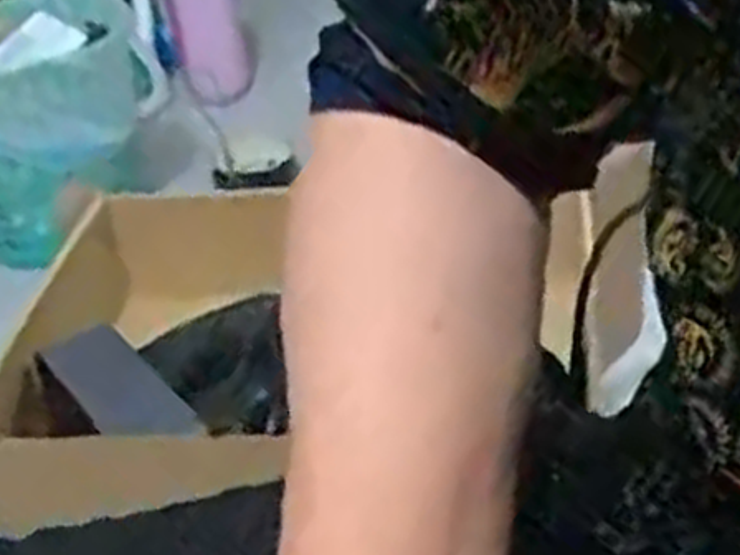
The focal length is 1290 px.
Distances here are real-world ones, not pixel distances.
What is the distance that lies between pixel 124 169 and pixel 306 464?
1.204 metres

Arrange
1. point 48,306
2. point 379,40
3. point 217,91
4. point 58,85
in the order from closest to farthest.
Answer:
1. point 379,40
2. point 48,306
3. point 58,85
4. point 217,91

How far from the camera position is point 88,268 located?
32.35 inches

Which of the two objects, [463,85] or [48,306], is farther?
[48,306]

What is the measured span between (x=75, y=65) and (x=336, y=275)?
3.333ft

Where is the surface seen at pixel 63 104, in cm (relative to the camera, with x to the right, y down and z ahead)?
(-31.4, -17.6, 133.4)

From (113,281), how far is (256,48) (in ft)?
3.135

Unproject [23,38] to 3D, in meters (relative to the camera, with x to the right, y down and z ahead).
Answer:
(-0.359, -0.247, 1.354)

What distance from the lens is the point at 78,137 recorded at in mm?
1369

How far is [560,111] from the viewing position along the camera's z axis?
0.358 meters

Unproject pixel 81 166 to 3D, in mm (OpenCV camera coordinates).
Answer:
(-313, -121, 1412)

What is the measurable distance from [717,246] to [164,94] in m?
1.377

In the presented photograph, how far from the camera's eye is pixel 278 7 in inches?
71.04

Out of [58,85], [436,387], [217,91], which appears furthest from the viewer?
[217,91]

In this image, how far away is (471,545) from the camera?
12.36 inches

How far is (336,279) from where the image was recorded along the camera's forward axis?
351 mm

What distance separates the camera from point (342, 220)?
361 mm

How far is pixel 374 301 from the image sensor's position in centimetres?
33.7

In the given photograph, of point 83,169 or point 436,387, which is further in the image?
point 83,169

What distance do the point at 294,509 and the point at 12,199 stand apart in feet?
3.644

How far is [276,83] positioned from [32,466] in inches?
43.15

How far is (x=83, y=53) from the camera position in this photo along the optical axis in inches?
51.91

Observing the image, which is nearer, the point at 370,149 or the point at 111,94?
the point at 370,149
